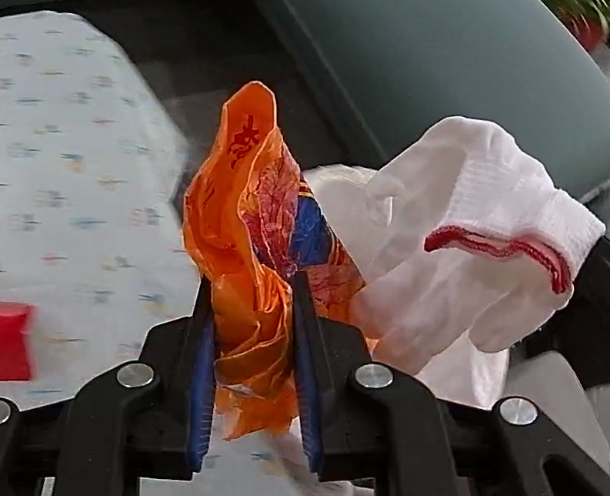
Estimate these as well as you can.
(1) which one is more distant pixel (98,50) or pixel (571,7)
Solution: Pixel (571,7) sits farther back.
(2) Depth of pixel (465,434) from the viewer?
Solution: Roughly 7.7 cm from the viewpoint.
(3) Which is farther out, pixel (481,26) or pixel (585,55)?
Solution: Pixel (585,55) lies farther out.
